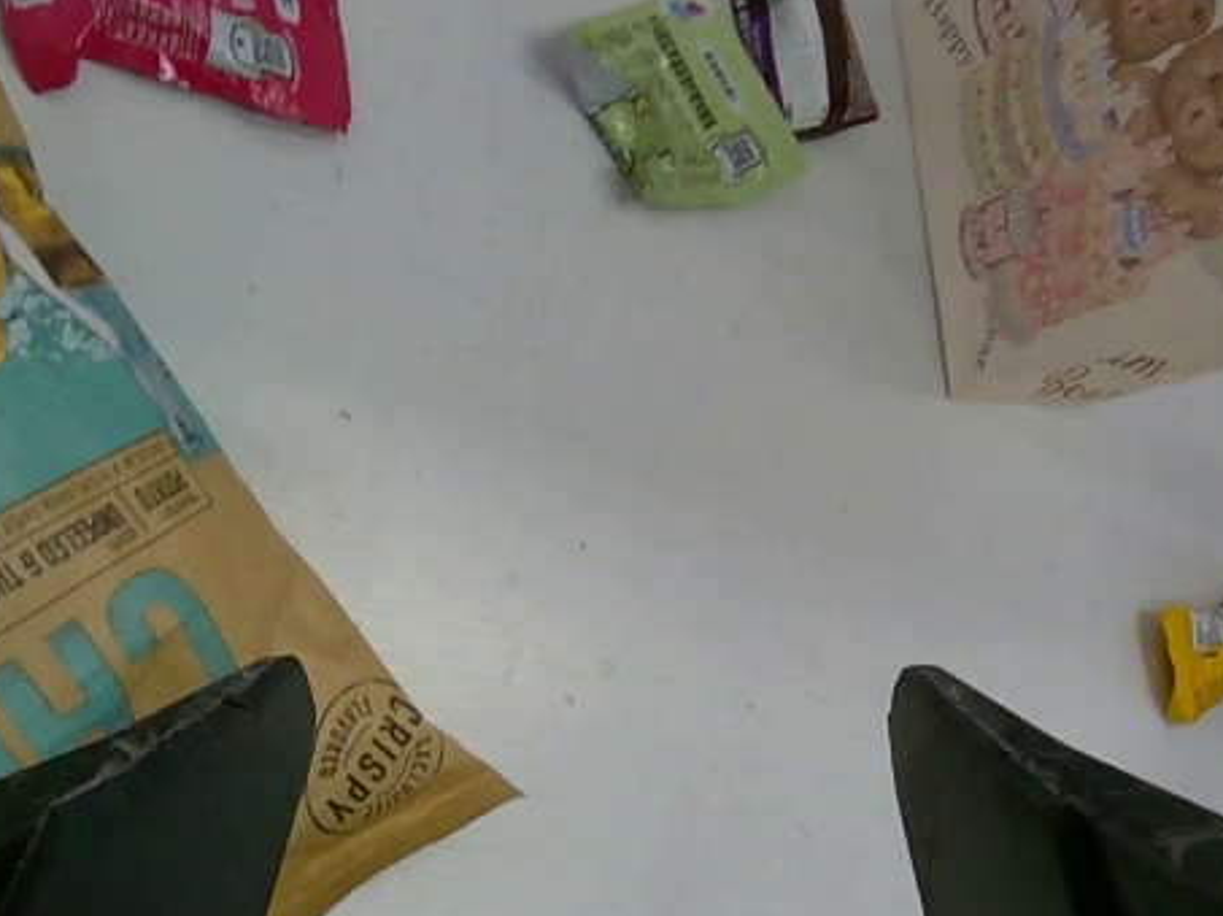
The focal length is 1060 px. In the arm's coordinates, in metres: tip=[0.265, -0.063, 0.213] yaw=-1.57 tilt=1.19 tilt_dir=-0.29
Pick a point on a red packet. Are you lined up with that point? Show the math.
Red packet: pixel (211, 1)
Going straight down, the gripper lands at: (225, 740)
Gap right in the image ≈ -0.028 m
Gap up in the image ≈ 0.219 m
Image right, in the arm's axes = (cos(yaw), sin(yaw)) = (cos(-1.57), sin(-1.57)) = (0.001, -1.000)
Image up, in the arm's axes = (-sin(yaw), cos(yaw)) = (1.000, 0.001)
Move = gap right × image right + gap up × image up = -0.028 × (0.001, -1.000) + 0.219 × (1.000, 0.001) = (0.219, 0.028) m
Goal = tip + move = (0.265, -0.063) + (0.219, 0.028) = (0.484, -0.035) m
Distance to move = √(0.219² + 0.028²) = 0.221 m
Lined up (within 0.02 m)? 0.221 ≥ 0.02, so no
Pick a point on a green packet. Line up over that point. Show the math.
Green packet: pixel (687, 117)
Going straight down, the gripper lands at: (225, 740)
Gap right in the image ≈ 0.156 m
Gap up in the image ≈ 0.255 m
Image right, in the arm's axes = (cos(yaw), sin(yaw)) = (cos(-1.57), sin(-1.57)) = (0.001, -1.000)
Image up, in the arm's axes = (-sin(yaw), cos(yaw)) = (1.000, 0.001)
Move = gap right × image right + gap up × image up = 0.156 × (0.001, -1.000) + 0.255 × (1.000, 0.001) = (0.255, -0.156) m
Goal = tip + move = (0.265, -0.063) + (0.255, -0.156) = (0.520, -0.219) m
Distance to move = √(0.255² + (-0.156)²) = 0.299 m
Already lined up (within 0.02 m)? 0.299 ≥ 0.02, so no
